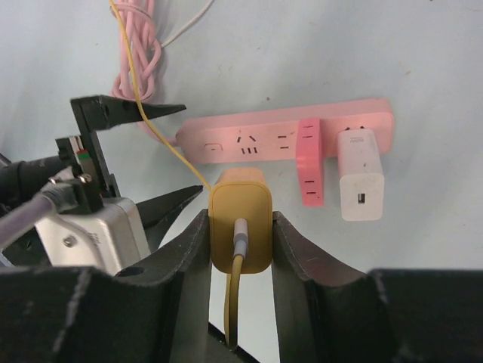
If the white adapter at [361, 174] were pushed to the right in the image, would it end up nearer the photo's centre?
1. yes
2. no
-> 2.
To group a napkin with the white adapter at [361, 174], which side of the photo, right or left, should it be placed on?
1. left
2. right
-> 2.
